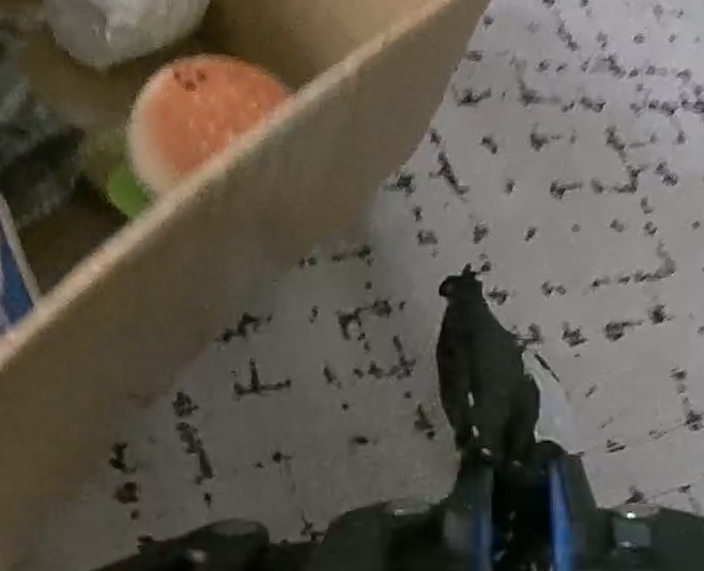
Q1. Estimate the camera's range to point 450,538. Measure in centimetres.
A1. roughly 9.7 centimetres

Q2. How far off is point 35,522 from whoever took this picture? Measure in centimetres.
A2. roughly 16.3 centimetres

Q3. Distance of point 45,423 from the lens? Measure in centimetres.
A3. roughly 12.9 centimetres

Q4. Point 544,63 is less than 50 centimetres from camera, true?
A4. yes

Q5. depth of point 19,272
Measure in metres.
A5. roughly 0.162 metres

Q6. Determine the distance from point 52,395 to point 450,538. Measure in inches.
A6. roughly 2.7 inches

